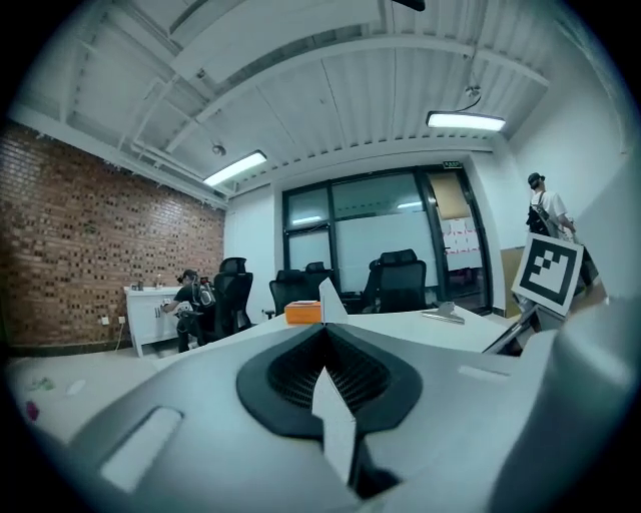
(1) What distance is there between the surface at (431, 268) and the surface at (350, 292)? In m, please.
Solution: 1.32 m
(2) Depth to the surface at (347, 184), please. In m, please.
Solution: 2.57 m
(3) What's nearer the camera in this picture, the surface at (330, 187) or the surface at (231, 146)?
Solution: the surface at (231, 146)
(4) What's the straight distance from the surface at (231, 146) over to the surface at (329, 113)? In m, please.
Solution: 1.50 m
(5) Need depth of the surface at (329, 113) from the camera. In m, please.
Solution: 1.51 m
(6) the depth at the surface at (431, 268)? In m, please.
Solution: 2.00 m
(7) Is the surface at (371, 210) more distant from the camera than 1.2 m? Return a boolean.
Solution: true
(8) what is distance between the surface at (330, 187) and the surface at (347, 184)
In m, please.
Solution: 0.31 m
